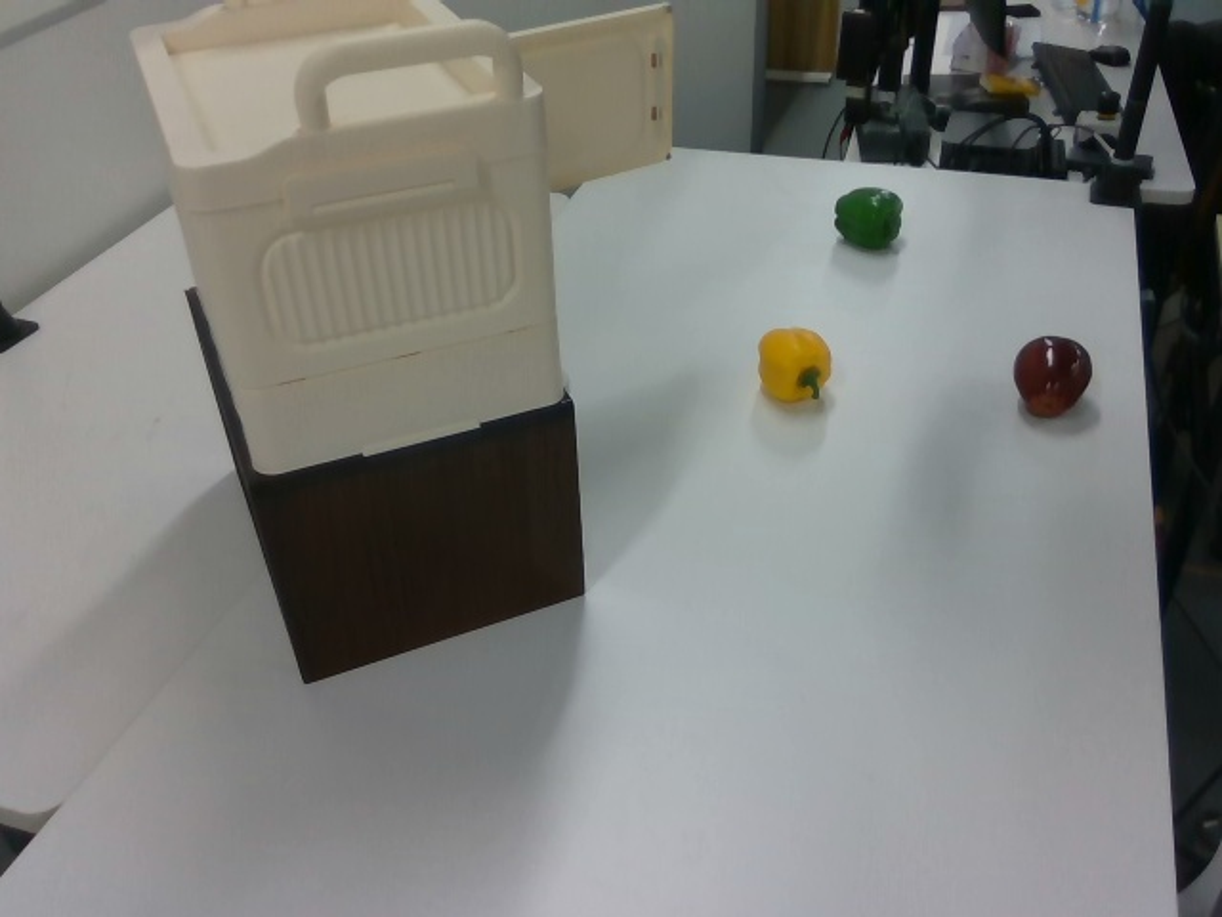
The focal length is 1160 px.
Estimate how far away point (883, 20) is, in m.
1.04
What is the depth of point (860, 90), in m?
1.06
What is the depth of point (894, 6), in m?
1.06
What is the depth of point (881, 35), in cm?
105.2
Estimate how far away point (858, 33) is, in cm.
102.0
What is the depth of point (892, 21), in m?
1.05
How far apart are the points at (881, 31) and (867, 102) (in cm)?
6.1
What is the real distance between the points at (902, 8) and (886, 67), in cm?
8.0
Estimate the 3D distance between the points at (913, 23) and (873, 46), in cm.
8.6
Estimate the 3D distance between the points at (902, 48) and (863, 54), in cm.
12.0
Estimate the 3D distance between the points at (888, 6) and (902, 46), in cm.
7.9
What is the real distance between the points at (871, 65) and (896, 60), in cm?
9.6
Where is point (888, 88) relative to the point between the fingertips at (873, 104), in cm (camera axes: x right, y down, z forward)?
2.2, -2.4, 2.9
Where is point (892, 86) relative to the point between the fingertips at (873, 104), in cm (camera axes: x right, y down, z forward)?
2.5, -2.5, 2.6
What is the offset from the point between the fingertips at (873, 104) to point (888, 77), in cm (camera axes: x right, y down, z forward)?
2.0, -3.3, 2.3
